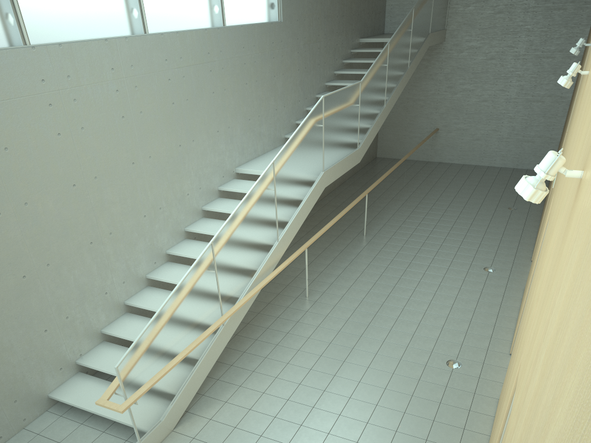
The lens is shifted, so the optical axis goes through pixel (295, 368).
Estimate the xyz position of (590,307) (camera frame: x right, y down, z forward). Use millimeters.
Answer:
(508, -105, 845)

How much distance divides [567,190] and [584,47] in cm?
1169

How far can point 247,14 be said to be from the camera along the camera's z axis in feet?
24.2

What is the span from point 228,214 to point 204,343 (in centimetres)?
341

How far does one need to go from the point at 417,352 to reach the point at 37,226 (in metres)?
4.62

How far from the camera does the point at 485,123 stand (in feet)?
41.6

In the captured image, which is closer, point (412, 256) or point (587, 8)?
point (412, 256)

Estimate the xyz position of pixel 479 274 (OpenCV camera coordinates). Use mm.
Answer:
(3032, -1540, 8087)

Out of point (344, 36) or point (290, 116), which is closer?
point (290, 116)

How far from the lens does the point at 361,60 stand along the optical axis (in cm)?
1055

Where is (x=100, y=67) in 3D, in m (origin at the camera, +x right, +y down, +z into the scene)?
(-2.10, -3.23, 5.26)

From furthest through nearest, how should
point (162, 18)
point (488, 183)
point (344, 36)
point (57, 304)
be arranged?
point (488, 183) > point (344, 36) > point (162, 18) > point (57, 304)

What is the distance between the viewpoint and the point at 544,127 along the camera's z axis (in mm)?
12189

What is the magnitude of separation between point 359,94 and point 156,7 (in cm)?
344

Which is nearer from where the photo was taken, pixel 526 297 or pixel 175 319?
pixel 175 319

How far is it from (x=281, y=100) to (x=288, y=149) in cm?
324

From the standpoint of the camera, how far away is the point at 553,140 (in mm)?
12254

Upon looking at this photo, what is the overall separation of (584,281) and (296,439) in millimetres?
4315

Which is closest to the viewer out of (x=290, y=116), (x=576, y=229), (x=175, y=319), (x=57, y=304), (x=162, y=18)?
(x=576, y=229)

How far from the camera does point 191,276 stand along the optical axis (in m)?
5.04

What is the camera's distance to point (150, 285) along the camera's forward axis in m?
6.81

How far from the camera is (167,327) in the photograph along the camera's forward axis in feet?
16.0

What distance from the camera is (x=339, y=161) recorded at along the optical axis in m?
7.85
